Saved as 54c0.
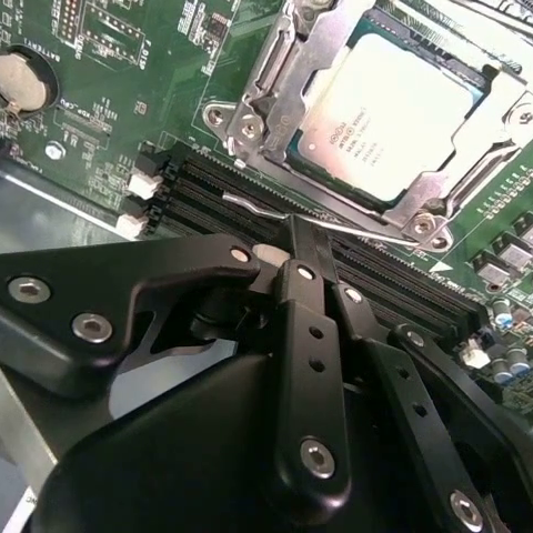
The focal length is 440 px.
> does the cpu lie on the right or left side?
Right
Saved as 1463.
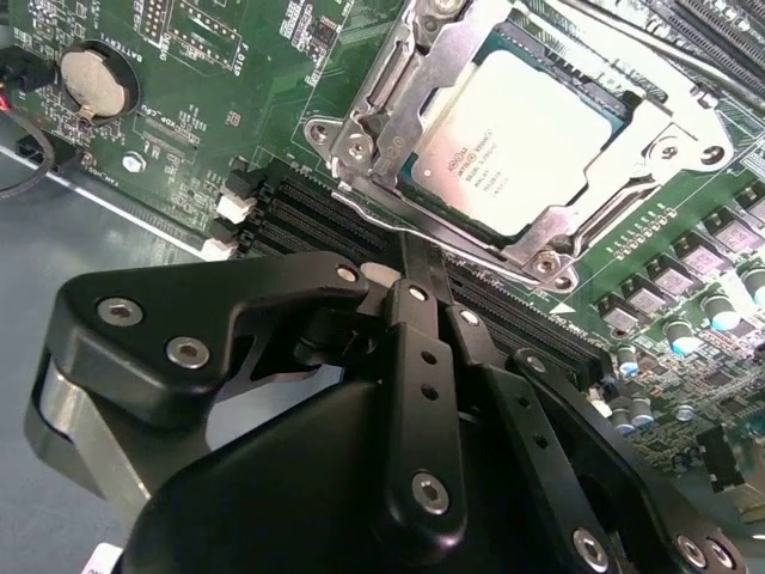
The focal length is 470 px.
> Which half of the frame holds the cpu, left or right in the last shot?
Right
